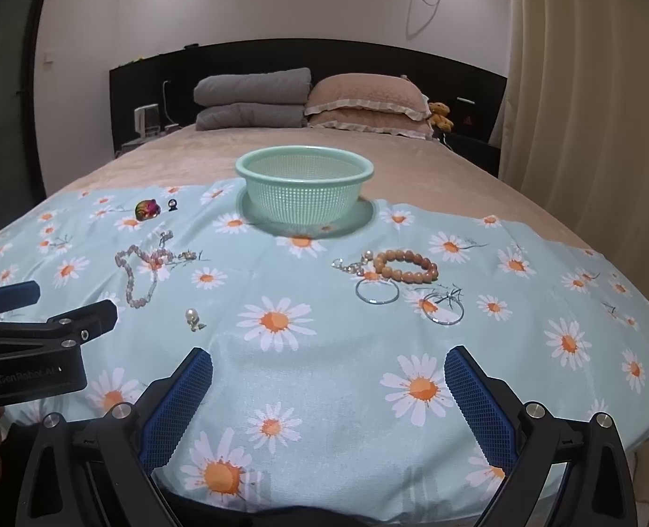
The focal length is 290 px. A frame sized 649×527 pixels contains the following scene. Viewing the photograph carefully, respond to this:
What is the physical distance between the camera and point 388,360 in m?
0.214

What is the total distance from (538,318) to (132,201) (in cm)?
66.3

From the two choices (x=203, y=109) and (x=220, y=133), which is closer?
(x=220, y=133)

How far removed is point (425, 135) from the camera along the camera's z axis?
135.6cm

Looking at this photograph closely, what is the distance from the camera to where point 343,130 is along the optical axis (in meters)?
1.386

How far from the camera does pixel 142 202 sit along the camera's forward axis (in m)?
0.413

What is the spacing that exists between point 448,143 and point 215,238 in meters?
1.666

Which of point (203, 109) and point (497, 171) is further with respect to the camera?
point (497, 171)

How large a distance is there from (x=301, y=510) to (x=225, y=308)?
0.179 metres

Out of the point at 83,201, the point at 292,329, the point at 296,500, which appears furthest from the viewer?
the point at 83,201

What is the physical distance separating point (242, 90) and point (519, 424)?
63.71 inches

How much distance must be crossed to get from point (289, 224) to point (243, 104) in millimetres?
1268

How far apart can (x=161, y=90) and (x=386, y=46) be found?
63.15 inches

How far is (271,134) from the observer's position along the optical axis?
3.607ft

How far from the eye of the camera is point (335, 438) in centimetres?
16.3

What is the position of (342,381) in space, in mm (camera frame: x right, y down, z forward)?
(13, 86, 197)

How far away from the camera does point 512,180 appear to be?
1.396m

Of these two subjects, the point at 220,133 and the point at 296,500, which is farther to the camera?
the point at 220,133

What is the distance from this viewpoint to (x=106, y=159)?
1764mm

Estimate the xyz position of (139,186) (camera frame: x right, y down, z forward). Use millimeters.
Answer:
(-418, -177, 539)

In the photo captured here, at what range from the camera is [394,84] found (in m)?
1.341

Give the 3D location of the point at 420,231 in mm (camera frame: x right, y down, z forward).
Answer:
(136, -46, 394)

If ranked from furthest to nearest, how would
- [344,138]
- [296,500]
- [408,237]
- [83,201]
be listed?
[344,138] → [83,201] → [408,237] → [296,500]
